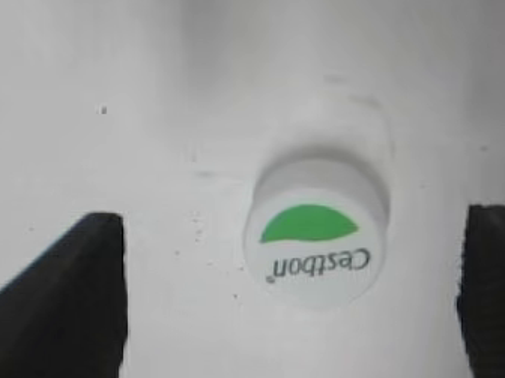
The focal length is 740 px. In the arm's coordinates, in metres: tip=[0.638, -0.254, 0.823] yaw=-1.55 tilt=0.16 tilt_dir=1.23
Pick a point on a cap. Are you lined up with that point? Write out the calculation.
Cap: pixel (314, 242)
Spot straight below the gripper: (318, 171)
Error right in the picture: about 0.000 m
Error up in the picture: about -0.015 m
Picture right, in the arm's axes = (cos(yaw), sin(yaw)) = (cos(-1.55), sin(-1.55)) = (0.021, -1.000)
Picture up, in the arm's axes = (-sin(yaw), cos(yaw)) = (1.000, 0.021)
Move = error right * picture right + error up * picture up = 0.000 * (0.021, -1.000) + (-0.015) * (1.000, 0.021) = (-0.015, 0.000) m
New position = tip + move = (0.638, -0.254) + (-0.015, 0.000) = (0.623, -0.254) m
Length of the move = sqrt((-0.015)^2 + 0.000^2) = 0.015 m
Lined up (within 0.02 m)? 0.015 < 0.02, so yes
